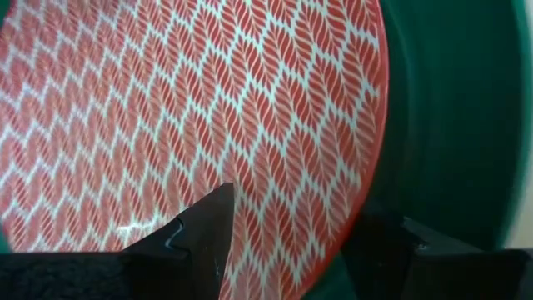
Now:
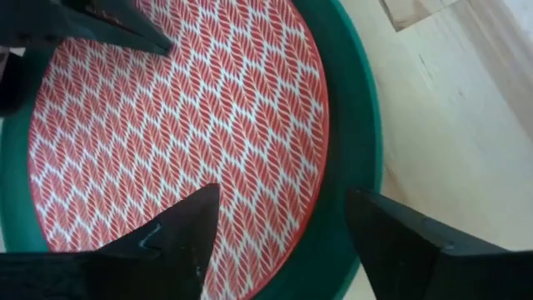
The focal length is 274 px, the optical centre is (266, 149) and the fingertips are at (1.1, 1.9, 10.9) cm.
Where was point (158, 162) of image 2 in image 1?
[143, 141]
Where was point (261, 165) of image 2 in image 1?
[276, 160]
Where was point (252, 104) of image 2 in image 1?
[273, 78]
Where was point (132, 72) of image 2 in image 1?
[119, 20]
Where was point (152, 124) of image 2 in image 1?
[140, 91]
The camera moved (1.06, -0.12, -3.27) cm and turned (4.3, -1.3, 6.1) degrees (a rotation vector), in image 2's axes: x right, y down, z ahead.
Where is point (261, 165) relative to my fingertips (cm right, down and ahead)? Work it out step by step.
Match in image 1: (276, 160)
Lens distortion: small
Corrected for the turn = (276, 160) rotated by (-4.3, 1.3, -6.1) degrees = (285, 179)
Disparity in x = 285 - 261 = 24 px
Pixels from centre = 285 - 266 = 19 px
Depth = (focal length × move right - pixels from centre × move ahead) / disparity = (274 × 1.06 - 19 × (-3.27)) / 24 = (290.44 - (-62.13)) / 24 = 352.57 / 24 = 14.7 cm
Right of the camera = (x - centre x) × depth / focal length = (261 - 266) × 14.7 / 274 = -0.3 cm
Down from the camera = (y - centre y) × depth / focal length = (165 - 149) × 14.7 / 274 = 0.9 cm
Offset = (right, down, depth) - fingertips = (-0.3, 0.9, 14.7) - (1.1, 1.9, 10.9) = (-1.4, -1.0, 3.8) cm
Between the fingers? no
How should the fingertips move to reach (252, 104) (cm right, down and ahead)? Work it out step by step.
Match in image 1: (273, 78)
Lens distortion: small
Corrected for the turn = (273, 78) rotated by (-4.3, 1.3, -6.1) degrees = (273, 99)
Disparity in x = 273 - 252 = 21 px
Pixels from centre = 273 - 266 = 7 px
Depth = (focal length × move right - pixels from centre × move ahead) / disparity = (274 × 1.06 - 7 × (-3.27)) / 21 = (290.44 - (-22.89)) / 21 = 313.33 / 21 = 14.9 cm
Right of the camera = (x - centre x) × depth / focal length = (252 - 266) × 14.9 / 274 = -0.8 cm
Down from the camera = (y - centre y) × depth / focal length = (104 - 149) × 14.9 / 274 = -2.4 cm
Offset = (right, down, depth) - fingertips = (-0.8, -2.4, 14.9) - (1.1, 1.9, 10.9) = (-1.9, -4.3, 4.0) cm
Between the fingers? no
